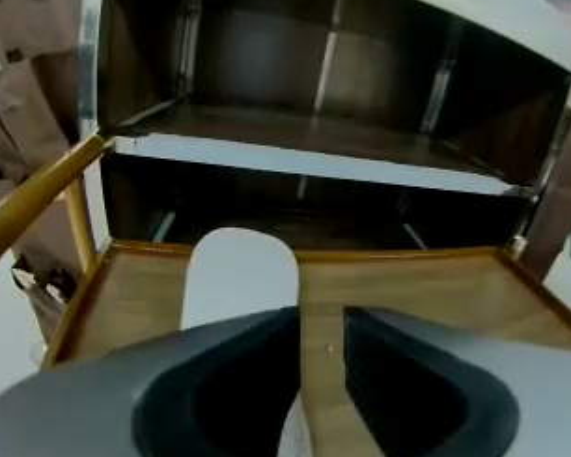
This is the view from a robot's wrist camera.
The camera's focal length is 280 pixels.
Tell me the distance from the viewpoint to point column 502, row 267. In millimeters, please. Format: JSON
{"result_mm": 416}

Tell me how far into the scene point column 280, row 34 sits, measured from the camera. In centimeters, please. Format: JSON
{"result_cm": 59.8}

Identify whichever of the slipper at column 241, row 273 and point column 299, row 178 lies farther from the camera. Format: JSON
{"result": "point column 299, row 178"}

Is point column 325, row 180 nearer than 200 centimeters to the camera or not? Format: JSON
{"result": true}

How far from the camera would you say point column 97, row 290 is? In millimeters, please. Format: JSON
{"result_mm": 294}

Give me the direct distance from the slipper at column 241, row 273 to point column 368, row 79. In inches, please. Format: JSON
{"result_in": 24.8}

